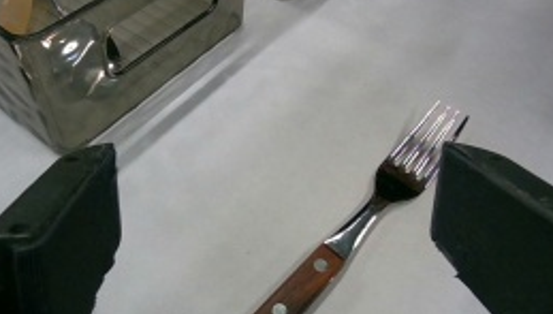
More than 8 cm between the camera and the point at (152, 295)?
Yes.
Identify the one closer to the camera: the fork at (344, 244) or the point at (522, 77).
fork at (344, 244)
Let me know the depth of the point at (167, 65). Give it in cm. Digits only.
25.3
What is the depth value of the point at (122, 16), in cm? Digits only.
20.2
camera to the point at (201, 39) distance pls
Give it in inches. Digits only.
10.6
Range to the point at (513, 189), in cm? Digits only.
8.1
